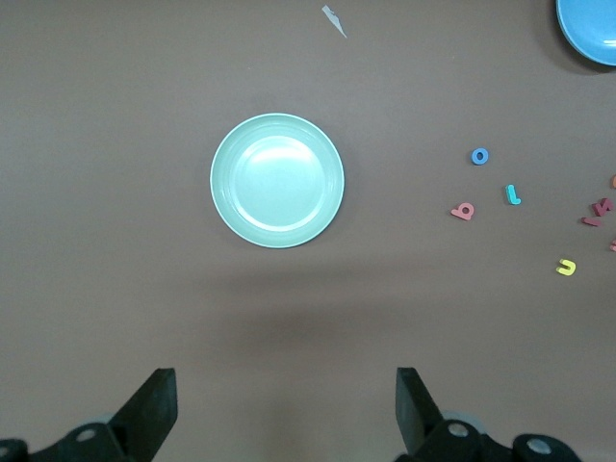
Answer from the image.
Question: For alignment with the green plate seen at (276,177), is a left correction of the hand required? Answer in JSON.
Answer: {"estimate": true}

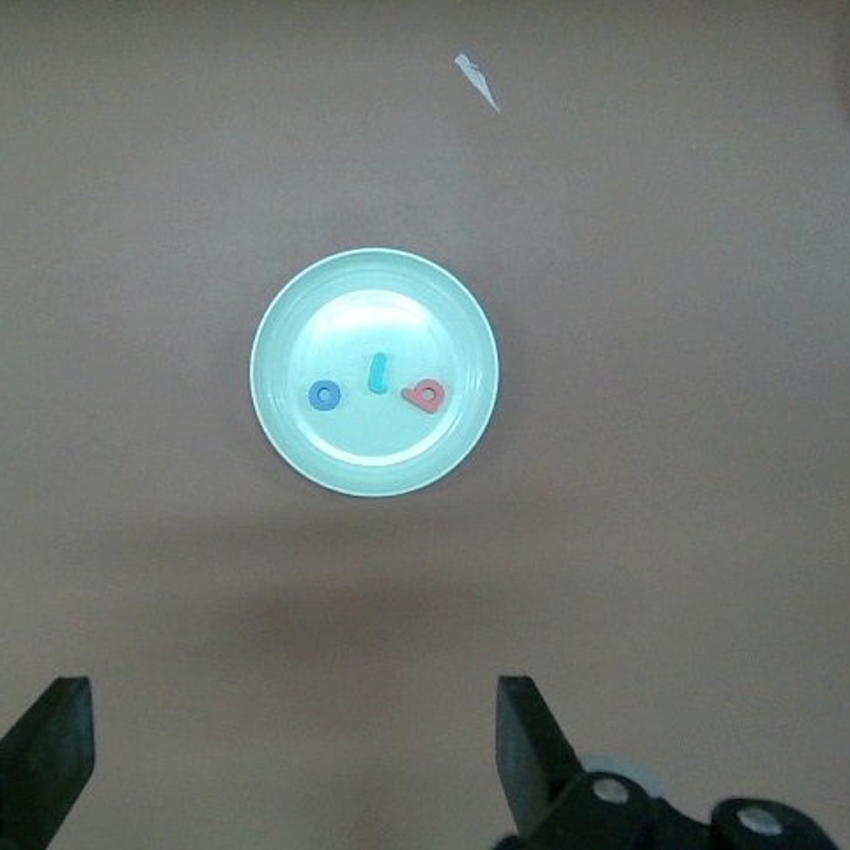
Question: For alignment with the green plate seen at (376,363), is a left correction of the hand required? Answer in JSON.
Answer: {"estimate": false}

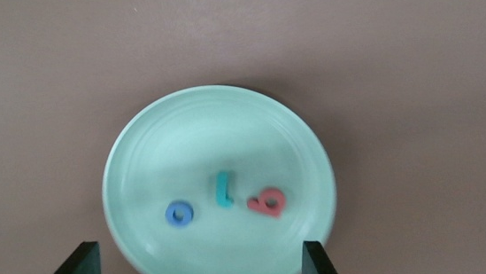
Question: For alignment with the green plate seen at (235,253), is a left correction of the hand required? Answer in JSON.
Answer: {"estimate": false}

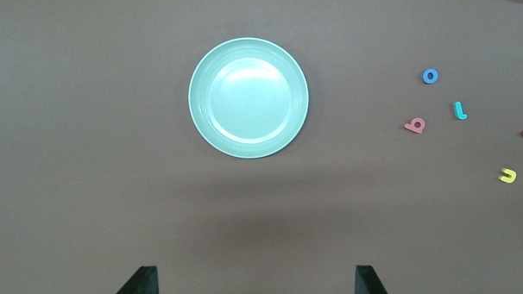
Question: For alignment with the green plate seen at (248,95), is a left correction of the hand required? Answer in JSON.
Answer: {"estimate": true}

